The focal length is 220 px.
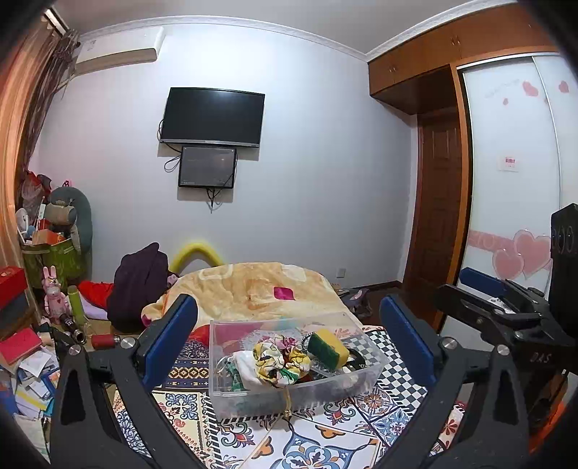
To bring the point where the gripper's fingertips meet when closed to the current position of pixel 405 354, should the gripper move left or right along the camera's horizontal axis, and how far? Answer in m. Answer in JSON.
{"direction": "right", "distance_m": 0.057}

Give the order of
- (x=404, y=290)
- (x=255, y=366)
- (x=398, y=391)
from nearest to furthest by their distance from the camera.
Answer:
(x=255, y=366) < (x=398, y=391) < (x=404, y=290)

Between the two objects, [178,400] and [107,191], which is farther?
[107,191]

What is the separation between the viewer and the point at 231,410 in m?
0.213

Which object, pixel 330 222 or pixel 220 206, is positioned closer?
pixel 220 206

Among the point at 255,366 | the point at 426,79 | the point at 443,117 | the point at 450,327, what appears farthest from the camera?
the point at 443,117

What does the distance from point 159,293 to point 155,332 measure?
0.850 m

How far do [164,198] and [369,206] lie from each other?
5.859 ft

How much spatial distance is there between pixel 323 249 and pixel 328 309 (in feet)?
3.707

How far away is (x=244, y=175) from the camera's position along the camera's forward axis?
1586 millimetres

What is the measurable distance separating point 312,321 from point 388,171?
2.085 m

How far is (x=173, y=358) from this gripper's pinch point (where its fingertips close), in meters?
0.077

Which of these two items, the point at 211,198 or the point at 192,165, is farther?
the point at 211,198

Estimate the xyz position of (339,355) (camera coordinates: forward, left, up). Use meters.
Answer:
(0.273, -0.071, -0.173)

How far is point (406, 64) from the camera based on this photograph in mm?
1304

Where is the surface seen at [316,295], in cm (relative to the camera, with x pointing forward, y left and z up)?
(92.1, -11.7, -26.7)

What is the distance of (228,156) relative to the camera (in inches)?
57.15

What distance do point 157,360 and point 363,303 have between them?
72.08 inches

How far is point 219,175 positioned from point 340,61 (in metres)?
1.628

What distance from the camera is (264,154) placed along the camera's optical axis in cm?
160.7

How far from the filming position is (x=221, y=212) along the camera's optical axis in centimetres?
157.9

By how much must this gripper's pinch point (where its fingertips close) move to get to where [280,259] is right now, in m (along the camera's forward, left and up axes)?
(1.679, 0.075, -0.180)

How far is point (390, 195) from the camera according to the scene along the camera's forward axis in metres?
2.118

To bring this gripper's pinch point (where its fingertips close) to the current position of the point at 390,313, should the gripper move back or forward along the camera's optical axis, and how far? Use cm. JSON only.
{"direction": "back", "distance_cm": 2.4}

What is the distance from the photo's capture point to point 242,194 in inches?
63.38

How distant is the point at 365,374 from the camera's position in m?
0.259

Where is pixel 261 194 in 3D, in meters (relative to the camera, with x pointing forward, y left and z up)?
(1.657, 0.214, 0.294)
